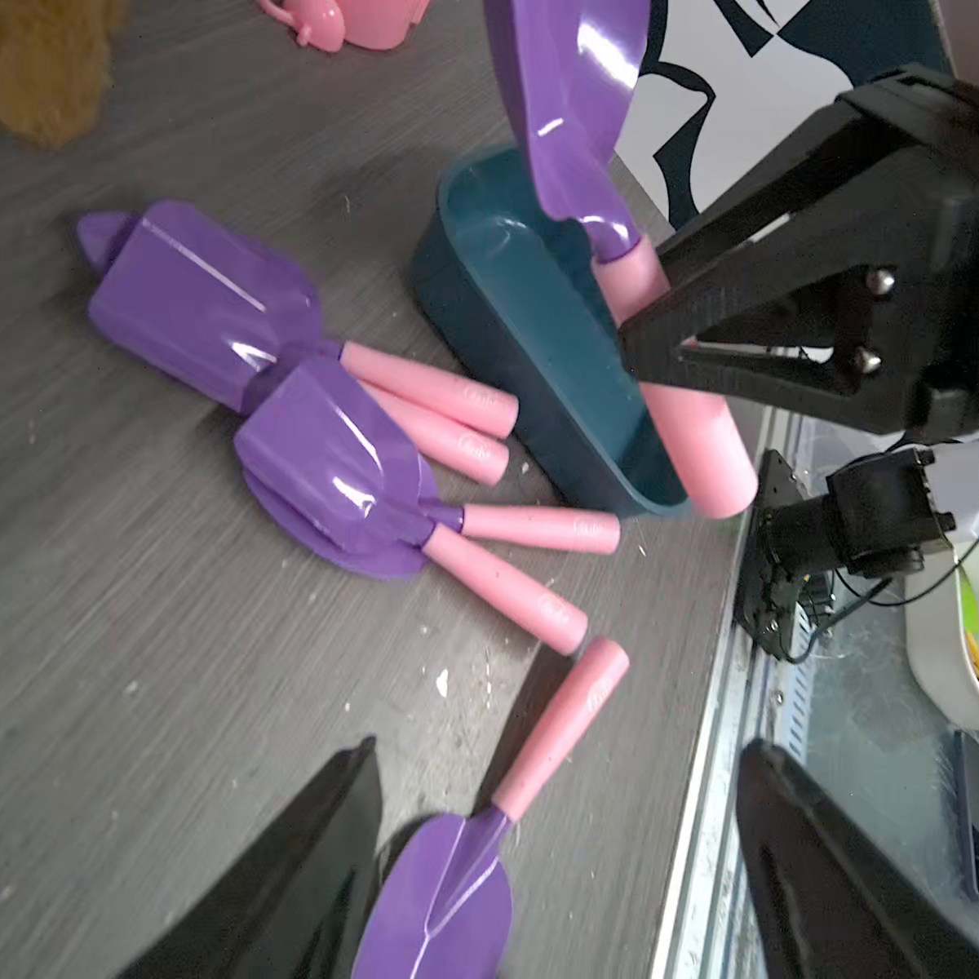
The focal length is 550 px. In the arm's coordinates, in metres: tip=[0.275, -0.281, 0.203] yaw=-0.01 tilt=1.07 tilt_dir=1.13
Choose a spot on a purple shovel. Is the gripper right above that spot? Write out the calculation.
Purple shovel: at (439, 926)
Spot straight below the gripper: (274, 768)
Offset right in the image ~ 0.082 m
Offset up in the image ~ -0.060 m
Image right, in the arm's axes = (cos(yaw), sin(yaw)) = (cos(-0.01), sin(-0.01)) = (1.000, -0.010)
Image up, in the arm's axes = (-sin(yaw), cos(yaw)) = (0.010, 1.000)
Move = offset right * image right + offset up * image up = 0.082 * (1.000, -0.010) + (-0.060) * (0.010, 1.000) = (0.081, -0.061) m
Goal = tip + move = (0.275, -0.281) + (0.081, -0.061) = (0.356, -0.342) m
Length of the move = sqrt(0.081**2 + (-0.061)**2) = 0.101 m
Lined up (within 0.02 m)? 0.101 >= 0.02, so no
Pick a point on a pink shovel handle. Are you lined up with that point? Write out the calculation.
Pink shovel handle: at (596, 675)
Spot straight below the gripper: (274, 768)
Offset right in the image ~ 0.153 m
Offset up in the image ~ 0.042 m
Image right, in the arm's axes = (cos(yaw), sin(yaw)) = (cos(-0.01), sin(-0.01)) = (1.000, -0.010)
Image up, in the arm's axes = (-sin(yaw), cos(yaw)) = (0.010, 1.000)
Move = offset right * image right + offset up * image up = 0.153 * (1.000, -0.010) + 0.042 * (0.010, 1.000) = (0.153, 0.040) m
Goal = tip + move = (0.275, -0.281) + (0.153, 0.040) = (0.428, -0.241) m
Length of the move = sqrt(0.153**2 + 0.040**2) = 0.158 m
Lined up (within 0.02 m)? 0.158 >= 0.02, so no
